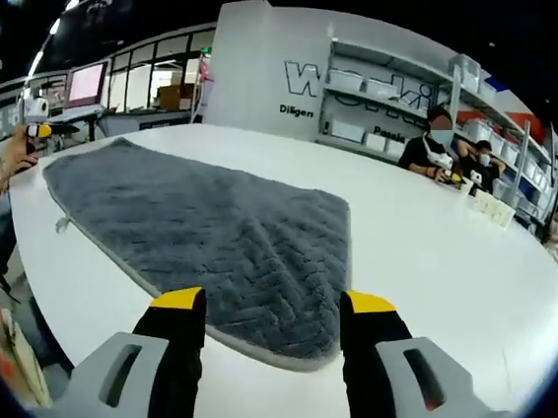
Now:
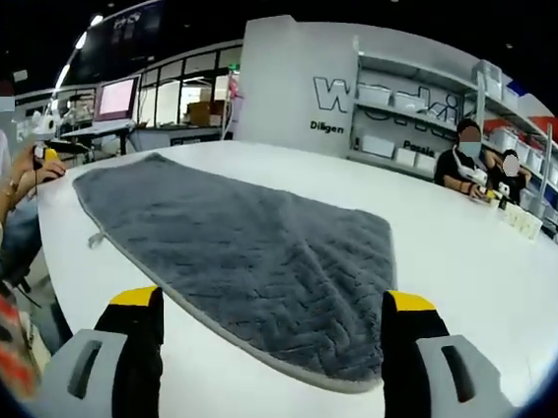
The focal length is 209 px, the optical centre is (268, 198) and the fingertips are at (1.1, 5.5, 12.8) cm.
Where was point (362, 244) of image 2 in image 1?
[317, 223]
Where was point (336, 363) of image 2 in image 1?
[280, 339]
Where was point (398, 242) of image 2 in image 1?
[355, 222]
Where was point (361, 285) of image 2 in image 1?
[310, 261]
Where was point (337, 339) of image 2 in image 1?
[282, 314]
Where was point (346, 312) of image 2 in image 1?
[293, 287]
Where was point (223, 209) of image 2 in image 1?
[180, 189]
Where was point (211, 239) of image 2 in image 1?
[166, 217]
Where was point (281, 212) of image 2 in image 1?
[234, 190]
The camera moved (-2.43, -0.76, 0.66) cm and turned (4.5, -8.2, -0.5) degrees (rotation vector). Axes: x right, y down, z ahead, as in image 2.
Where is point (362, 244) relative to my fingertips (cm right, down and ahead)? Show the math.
Same point in image 1: (317, 223)
Lens distortion: too large to triangulate
Depth by eye ≈ 27.1 cm
Right of the camera ≈ 13.3 cm
Down from the camera ≈ 6.6 cm
From the fingertips = (right, down, depth) − fingertips = (13.3, 6.6, 27.1) − (1.1, 5.5, 12.8) = (12.2, 1.1, 14.3) cm
Would the fingertips close on that exact spot? no
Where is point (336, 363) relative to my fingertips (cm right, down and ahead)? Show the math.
Same point in image 1: (280, 339)
Lens distortion: too large to triangulate
Depth by eye ≈ 11.3 cm
Right of the camera ≈ 5.0 cm
Down from the camera ≈ 12.3 cm
From the fingertips = (right, down, depth) − fingertips = (5.0, 12.3, 11.3) − (1.1, 5.5, 12.8) = (3.9, 6.8, -1.5) cm
Would the fingertips close on that exact spot? no
